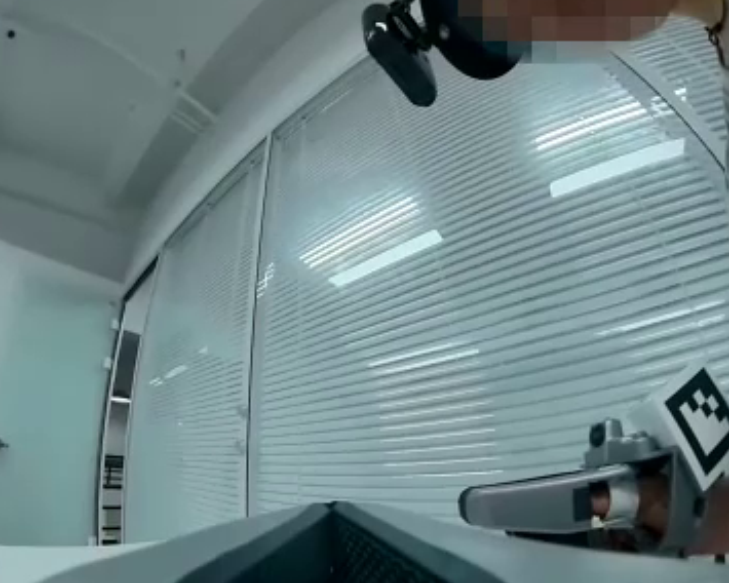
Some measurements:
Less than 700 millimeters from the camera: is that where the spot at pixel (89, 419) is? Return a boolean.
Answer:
False
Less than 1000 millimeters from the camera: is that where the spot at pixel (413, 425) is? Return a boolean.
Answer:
True
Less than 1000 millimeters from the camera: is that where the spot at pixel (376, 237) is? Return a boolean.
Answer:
True
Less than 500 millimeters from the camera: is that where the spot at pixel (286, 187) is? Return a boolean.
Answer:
False
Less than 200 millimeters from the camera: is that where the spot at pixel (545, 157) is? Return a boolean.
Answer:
False
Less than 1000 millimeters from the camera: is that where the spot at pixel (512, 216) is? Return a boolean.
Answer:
True
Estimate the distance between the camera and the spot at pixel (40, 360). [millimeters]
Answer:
1502 millimeters
